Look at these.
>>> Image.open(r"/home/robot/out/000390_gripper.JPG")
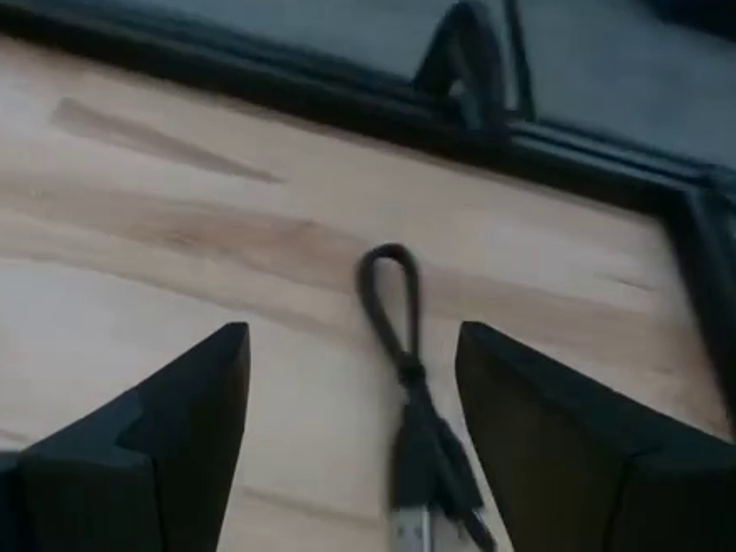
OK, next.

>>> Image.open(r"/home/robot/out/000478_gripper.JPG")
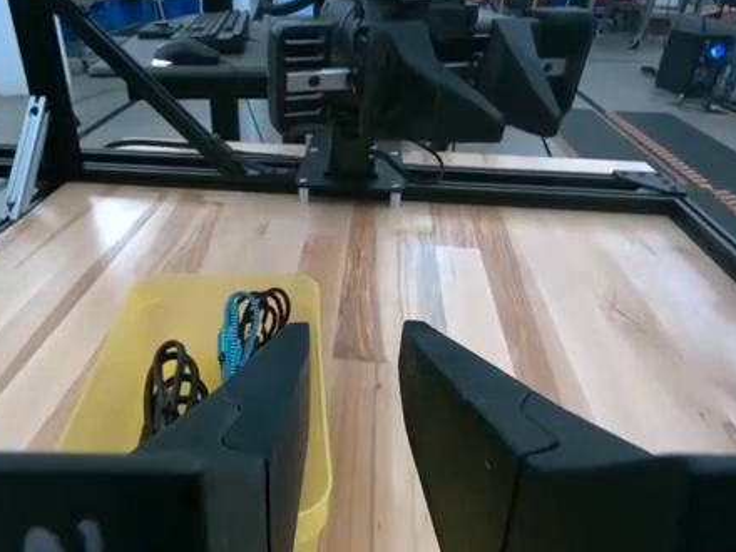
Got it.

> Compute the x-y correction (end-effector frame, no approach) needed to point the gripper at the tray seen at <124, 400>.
Left 11.8cm and down 13.8cm.
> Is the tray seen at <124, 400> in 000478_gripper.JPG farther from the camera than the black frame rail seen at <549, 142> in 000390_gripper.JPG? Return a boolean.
True
